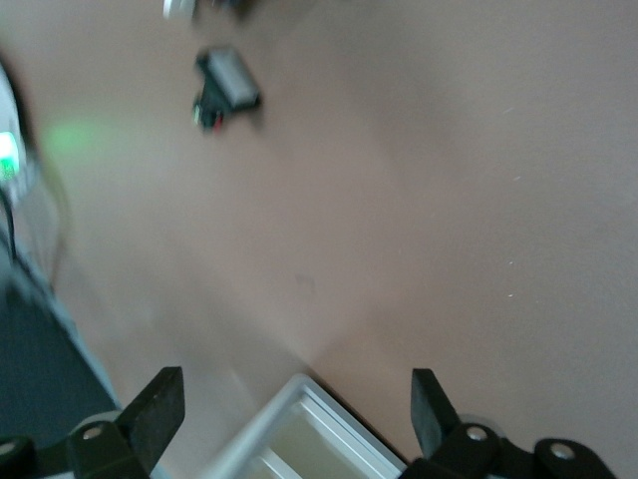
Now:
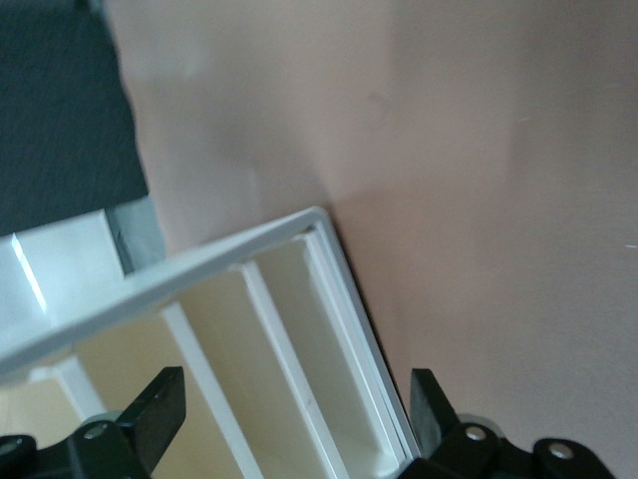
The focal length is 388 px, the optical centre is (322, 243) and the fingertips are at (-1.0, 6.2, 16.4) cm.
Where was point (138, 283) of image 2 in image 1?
out of view
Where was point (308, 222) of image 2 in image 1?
[297, 390]
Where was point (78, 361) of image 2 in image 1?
out of view
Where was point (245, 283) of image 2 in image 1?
[270, 473]
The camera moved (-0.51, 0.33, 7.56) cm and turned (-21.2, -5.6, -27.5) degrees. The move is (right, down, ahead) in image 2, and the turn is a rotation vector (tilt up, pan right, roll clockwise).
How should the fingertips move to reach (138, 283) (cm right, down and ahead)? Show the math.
In image 1: out of view, so can't triangulate
Depth by eye ≈ 27.4 cm
Right of the camera = (x - centre x) × depth / focal length = (138 - 322) × 27.4 / 388 = -13.0 cm
Down from the camera = (y - centre y) × depth / focal length = (283 - 243) × 27.4 / 388 = 2.8 cm
From the fingertips = (right, down, depth) - fingertips = (-13.0, 2.8, 27.4) - (-1.0, 6.2, 16.4) = (-12.0, -3.4, 11.0) cm
Would the fingertips close on that exact spot? no
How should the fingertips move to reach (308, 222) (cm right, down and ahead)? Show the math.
In image 1: (297, 390)
Lens distortion: small
Corrected for the turn = (297, 390) rotated by (21.2, 5.6, 27.5) degrees = (306, 227)
Parallax in y = 227 - 222 = 5 px, too small to triangulate
Depth by eye ≈ 33.3 cm
Right of the camera = (x - centre x) × depth / focal length = (308 - 322) × 33.3 / 388 = -1.2 cm
Down from the camera = (y - centre y) × depth / focal length = (222 - 243) × 33.3 / 388 = -1.8 cm
From the fingertips = (right, down, depth) - fingertips = (-1.2, -1.8, 33.3) - (-1.0, 6.2, 16.4) = (-0.2, -8.0, 16.9) cm
Would the fingertips close on that exact spot? no
